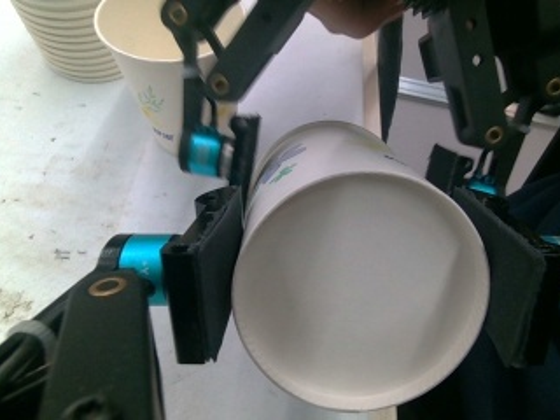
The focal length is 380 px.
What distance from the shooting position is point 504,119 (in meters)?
0.110

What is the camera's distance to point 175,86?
0.611ft

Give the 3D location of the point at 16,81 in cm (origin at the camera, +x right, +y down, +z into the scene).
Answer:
(-18.0, -8.8, 27.6)

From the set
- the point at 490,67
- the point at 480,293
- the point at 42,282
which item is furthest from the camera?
the point at 42,282

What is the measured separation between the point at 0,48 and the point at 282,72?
20.4 cm

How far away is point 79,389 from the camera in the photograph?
0.050m

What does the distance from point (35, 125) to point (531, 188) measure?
16.25 inches

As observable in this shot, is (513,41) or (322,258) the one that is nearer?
(322,258)

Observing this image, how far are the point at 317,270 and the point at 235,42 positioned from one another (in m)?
0.071

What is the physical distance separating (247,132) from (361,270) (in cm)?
6.6

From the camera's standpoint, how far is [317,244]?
0.251 ft

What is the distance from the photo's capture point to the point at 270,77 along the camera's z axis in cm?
29.2

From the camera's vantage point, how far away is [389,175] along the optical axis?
0.071 meters

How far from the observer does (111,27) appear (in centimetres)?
19.7

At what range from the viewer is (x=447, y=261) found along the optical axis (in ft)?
0.248

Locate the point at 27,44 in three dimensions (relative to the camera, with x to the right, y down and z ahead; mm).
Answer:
(-186, -123, 297)

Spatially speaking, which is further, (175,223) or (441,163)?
(175,223)
